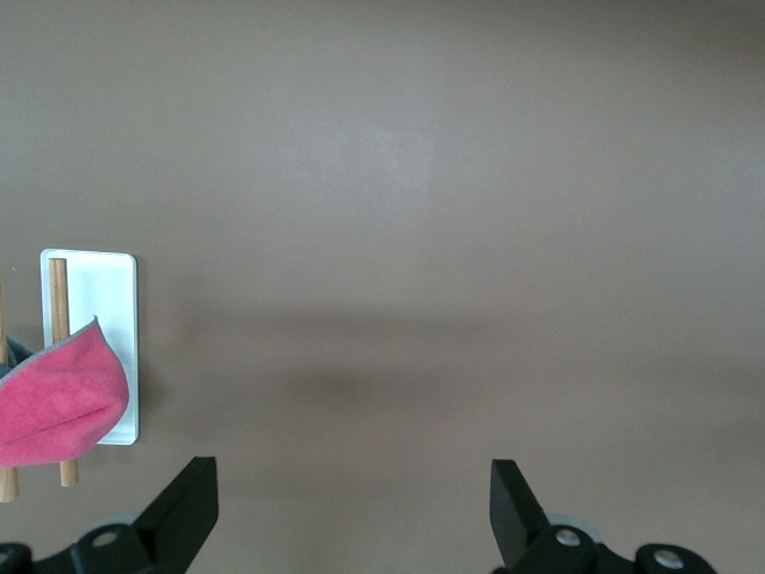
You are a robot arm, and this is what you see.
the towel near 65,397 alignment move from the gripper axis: 300 mm left, 64 mm down
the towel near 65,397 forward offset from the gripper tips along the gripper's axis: 273 mm
